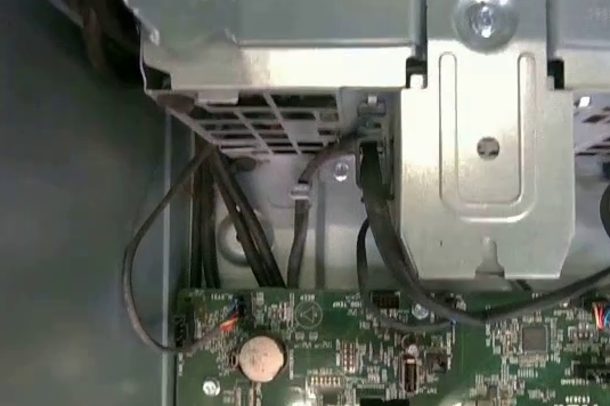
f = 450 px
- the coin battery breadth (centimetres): 2.0
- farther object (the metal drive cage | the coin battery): coin battery
